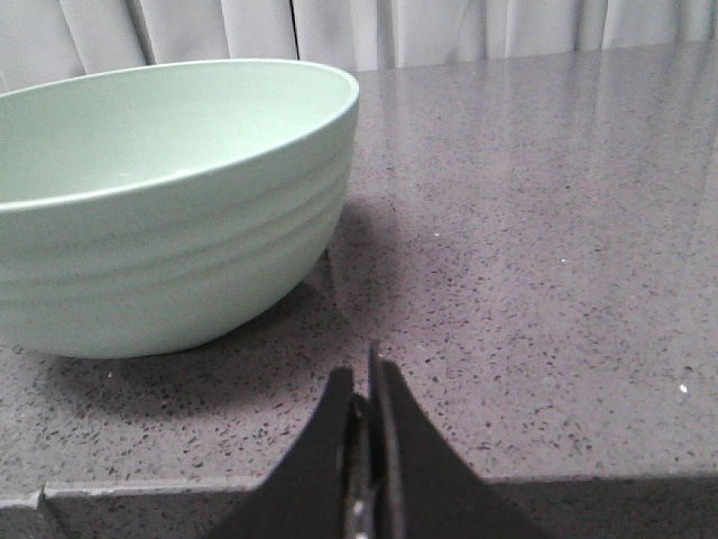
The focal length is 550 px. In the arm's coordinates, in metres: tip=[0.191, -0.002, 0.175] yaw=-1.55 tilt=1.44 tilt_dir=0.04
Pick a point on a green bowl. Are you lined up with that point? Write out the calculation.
Green bowl: at (173, 193)
Spot straight below the gripper: below the picture
Error right in the picture ~ -0.052 m
Error up in the picture ~ 0.058 m
Picture right, in the arm's axes = (cos(yaw), sin(yaw)) = (cos(-1.55), sin(-1.55)) = (0.021, -1.000)
Picture up, in the arm's axes = (-sin(yaw), cos(yaw)) = (1.000, 0.021)
Move = error right * picture right + error up * picture up = -0.052 * (0.021, -1.000) + 0.058 * (1.000, 0.021) = (0.057, 0.053) m
Target = tip + move = (0.191, -0.002) + (0.057, 0.053) = (0.248, 0.051) m
Length of the move = sqrt(0.057**2 + 0.053**2) = 0.078 m
Lined up (within 0.02 m)? 0.078 >= 0.02, so no
